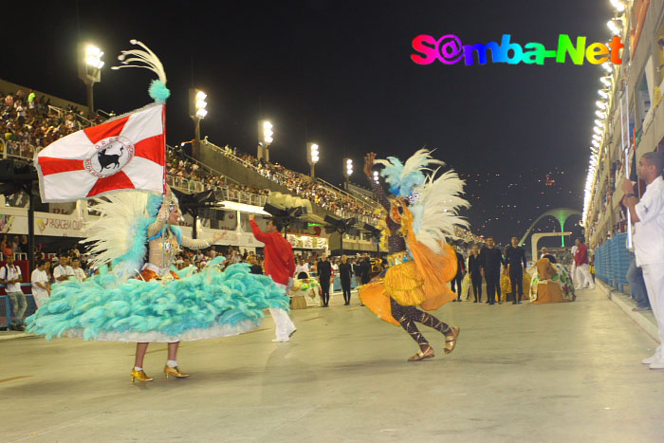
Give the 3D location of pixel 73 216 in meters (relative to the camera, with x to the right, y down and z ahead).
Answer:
(-9.09, -0.17, 25.61)

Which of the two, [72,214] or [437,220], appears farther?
[72,214]

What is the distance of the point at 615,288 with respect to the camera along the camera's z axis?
22078 mm

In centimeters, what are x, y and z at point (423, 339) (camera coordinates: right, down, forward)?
(106, 136, 845)

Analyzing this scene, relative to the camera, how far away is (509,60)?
24219 millimetres

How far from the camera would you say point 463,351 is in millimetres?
9094

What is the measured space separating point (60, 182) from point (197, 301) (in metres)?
2.38

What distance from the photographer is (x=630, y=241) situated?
13766 mm

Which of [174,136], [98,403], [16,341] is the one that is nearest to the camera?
[98,403]

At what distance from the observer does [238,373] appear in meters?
8.05

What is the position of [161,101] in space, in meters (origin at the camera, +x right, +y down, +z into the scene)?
(-2.00, -1.42, 8.56)

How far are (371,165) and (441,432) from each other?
4.54 metres

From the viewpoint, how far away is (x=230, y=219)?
41031 mm

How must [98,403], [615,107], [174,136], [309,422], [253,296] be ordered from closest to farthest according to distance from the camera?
[309,422]
[98,403]
[253,296]
[615,107]
[174,136]

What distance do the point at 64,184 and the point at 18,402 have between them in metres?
2.79

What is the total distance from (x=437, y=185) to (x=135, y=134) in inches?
144

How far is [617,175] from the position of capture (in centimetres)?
3056

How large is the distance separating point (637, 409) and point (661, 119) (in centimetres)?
1161

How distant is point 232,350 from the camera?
421 inches

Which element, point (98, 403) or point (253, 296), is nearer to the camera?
point (98, 403)

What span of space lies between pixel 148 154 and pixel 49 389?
9.21 feet

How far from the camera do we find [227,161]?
5047 cm

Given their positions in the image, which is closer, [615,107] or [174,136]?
[615,107]
